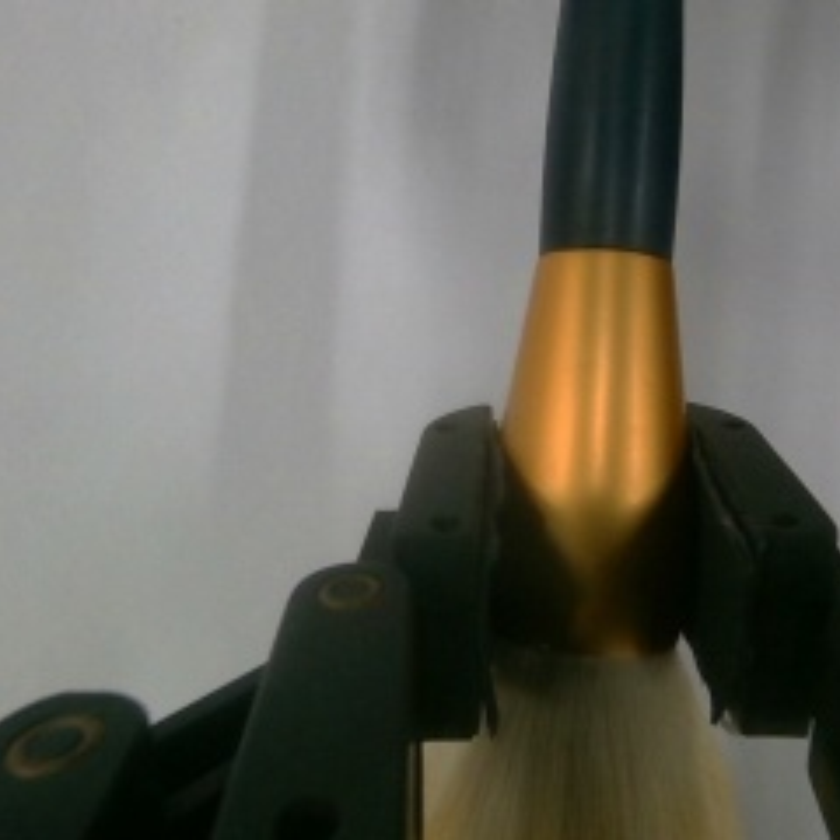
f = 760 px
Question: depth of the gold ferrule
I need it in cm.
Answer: 7.3 cm

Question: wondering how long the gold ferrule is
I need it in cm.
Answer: 3.9 cm

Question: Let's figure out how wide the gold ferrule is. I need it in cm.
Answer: 1.8 cm

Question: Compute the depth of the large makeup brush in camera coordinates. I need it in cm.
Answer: 6.7 cm

